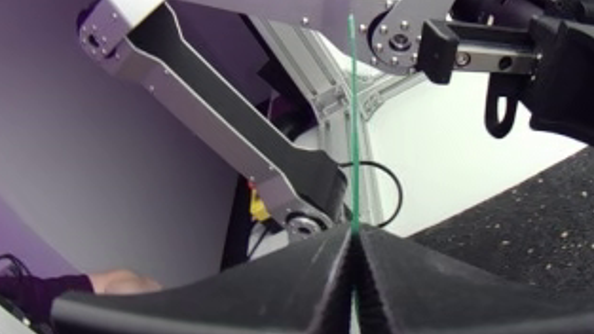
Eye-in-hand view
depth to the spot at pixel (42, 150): 133.4 centimeters
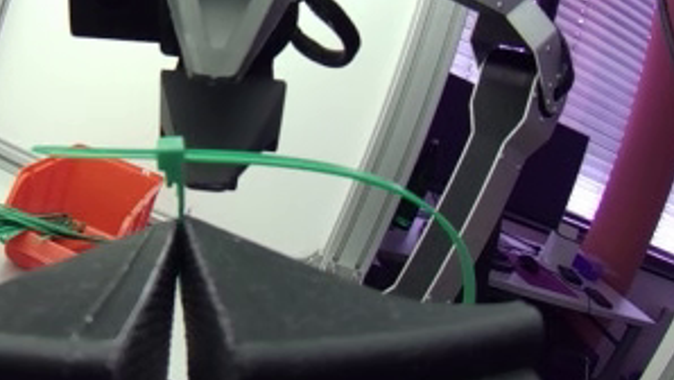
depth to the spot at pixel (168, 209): 82.4 centimeters
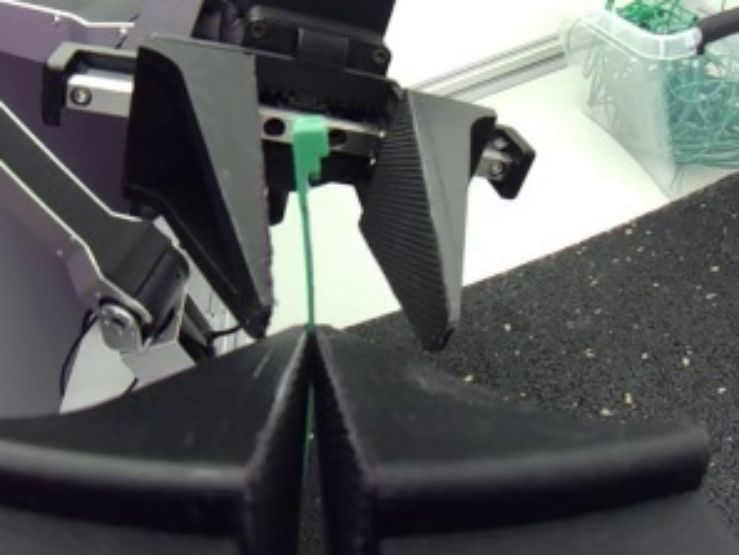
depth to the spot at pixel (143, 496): 3.8 centimeters
